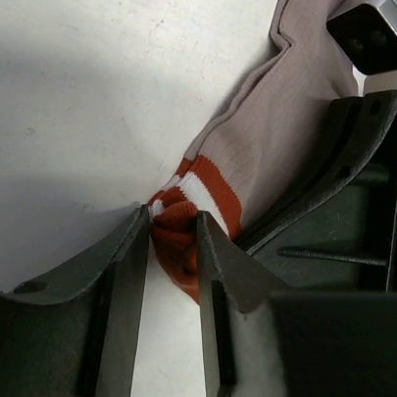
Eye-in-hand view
To be in line with the grey-brown sock at [291, 122], the fingertips should slide 2.4 inches to the right.
Along the tool axis, the grey-brown sock at [291, 122] sits beyond the tool tip by 2.7 inches.
